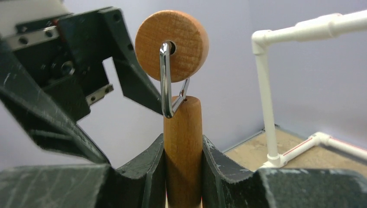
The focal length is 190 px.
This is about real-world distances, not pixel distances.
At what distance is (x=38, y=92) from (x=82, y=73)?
2.32 inches

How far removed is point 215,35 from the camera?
65.6 centimetres

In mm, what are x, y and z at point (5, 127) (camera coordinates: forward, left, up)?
(504, 491, -57)

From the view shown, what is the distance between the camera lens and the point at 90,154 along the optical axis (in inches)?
5.85

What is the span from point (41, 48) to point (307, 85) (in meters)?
0.661

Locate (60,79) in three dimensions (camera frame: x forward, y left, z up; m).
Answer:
(0.179, 0.122, 0.026)

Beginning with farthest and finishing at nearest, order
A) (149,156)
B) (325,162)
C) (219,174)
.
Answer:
1. (325,162)
2. (149,156)
3. (219,174)

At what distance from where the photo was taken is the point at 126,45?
0.650ft

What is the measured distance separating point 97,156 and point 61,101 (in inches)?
3.03

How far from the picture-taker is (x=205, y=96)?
0.696m

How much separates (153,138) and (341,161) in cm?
56.3

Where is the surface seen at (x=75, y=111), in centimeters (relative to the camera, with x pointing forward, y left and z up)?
(19.8, 11.9, -0.5)

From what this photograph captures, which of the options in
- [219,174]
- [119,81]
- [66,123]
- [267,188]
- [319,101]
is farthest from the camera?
[319,101]

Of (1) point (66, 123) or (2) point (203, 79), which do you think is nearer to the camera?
(1) point (66, 123)

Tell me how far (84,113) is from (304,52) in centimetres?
60.2

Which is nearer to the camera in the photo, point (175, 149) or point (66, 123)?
point (175, 149)

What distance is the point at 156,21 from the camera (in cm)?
8.8

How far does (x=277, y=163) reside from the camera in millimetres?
537

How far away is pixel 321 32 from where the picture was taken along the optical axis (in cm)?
28.6

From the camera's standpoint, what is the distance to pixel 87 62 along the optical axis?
192mm

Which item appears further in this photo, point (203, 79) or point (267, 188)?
point (203, 79)

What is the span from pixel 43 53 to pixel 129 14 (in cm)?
44.2

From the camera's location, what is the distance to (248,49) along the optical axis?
2.345 feet
